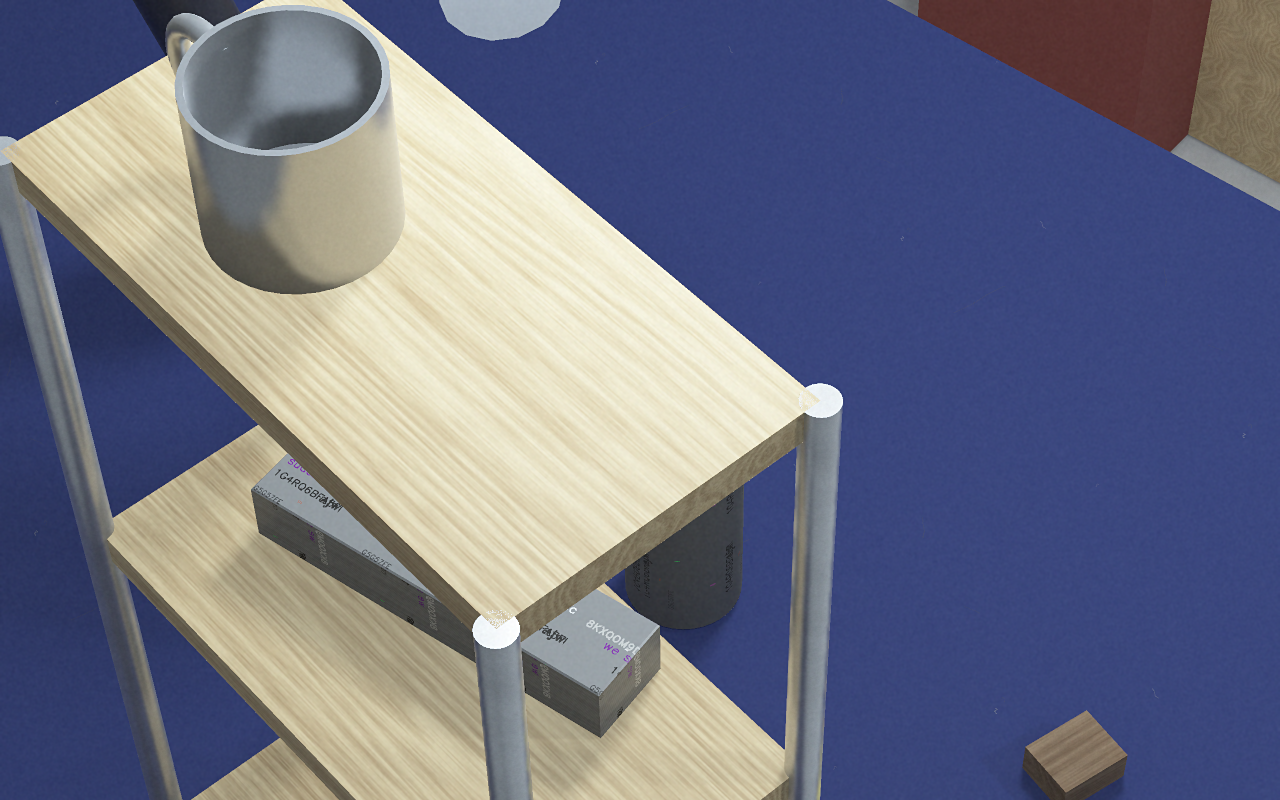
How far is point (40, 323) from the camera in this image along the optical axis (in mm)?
1273

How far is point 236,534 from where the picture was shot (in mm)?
1394

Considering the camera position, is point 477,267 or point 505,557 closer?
point 505,557

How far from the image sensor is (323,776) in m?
1.321

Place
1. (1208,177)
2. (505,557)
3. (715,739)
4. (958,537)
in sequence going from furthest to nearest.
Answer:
(1208,177) > (958,537) > (715,739) > (505,557)

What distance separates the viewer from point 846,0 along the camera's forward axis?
2.008 m

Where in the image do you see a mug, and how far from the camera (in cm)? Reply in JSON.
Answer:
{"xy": [282, 104], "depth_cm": 118.1}

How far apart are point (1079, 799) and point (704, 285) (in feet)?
1.383

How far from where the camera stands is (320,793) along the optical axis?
5.240ft

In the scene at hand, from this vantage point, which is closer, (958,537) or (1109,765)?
(1109,765)

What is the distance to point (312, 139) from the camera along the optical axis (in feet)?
3.929

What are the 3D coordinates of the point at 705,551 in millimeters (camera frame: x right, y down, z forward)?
(35, 82, 1625)

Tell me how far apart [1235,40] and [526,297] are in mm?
1790

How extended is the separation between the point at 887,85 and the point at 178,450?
52.6 cm

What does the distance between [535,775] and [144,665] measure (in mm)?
263

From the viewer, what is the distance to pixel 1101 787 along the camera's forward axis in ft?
5.283

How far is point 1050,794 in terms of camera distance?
1.605m

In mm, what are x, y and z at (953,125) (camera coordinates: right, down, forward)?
(202, -177, 1932)
